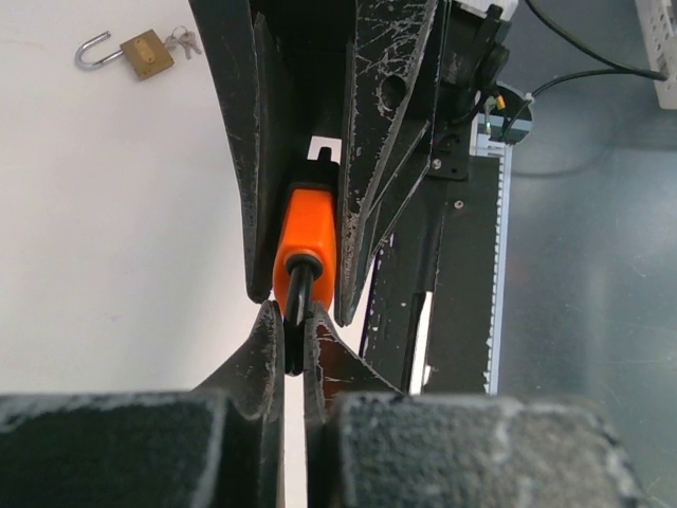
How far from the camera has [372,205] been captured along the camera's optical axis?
155 millimetres

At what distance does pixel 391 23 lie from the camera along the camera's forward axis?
11.9 cm

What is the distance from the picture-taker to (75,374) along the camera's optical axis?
1.440ft

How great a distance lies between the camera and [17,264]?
0.48m

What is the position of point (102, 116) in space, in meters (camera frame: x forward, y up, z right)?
(0.556, 0.175, -0.302)

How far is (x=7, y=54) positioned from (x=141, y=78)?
8.25 inches

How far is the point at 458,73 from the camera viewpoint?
0.44 meters

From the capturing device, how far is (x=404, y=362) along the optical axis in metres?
0.45

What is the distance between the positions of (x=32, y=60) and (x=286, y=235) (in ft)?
2.17

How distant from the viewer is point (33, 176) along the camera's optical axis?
1.721 ft

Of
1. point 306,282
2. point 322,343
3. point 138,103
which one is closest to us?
point 322,343

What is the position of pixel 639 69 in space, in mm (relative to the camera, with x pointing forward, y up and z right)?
(570, 221, 358)

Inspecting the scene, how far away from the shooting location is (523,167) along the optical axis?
52.8 centimetres

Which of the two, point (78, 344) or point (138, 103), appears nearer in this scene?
point (78, 344)

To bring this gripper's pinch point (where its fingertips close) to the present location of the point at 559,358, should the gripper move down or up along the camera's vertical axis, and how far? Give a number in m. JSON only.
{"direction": "down", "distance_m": 0.081}

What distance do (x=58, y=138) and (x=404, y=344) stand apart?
48.8cm

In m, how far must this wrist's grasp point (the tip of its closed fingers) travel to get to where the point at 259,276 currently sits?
0.02

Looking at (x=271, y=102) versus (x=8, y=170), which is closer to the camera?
(x=271, y=102)

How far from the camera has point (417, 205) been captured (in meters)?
0.51

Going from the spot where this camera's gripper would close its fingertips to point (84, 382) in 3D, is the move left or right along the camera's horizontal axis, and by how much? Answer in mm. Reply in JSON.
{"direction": "left", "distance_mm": 243}

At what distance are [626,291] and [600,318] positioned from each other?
0.136 feet

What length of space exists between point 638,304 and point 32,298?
0.63 meters

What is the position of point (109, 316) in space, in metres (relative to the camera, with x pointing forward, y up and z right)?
(0.461, -0.067, -0.242)

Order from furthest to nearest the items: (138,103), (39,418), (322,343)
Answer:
(138,103), (322,343), (39,418)

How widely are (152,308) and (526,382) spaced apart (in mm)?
378

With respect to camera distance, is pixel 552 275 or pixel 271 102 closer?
pixel 271 102

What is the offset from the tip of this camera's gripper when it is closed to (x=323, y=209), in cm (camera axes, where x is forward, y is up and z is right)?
(-0.1, 3.3, 0.8)
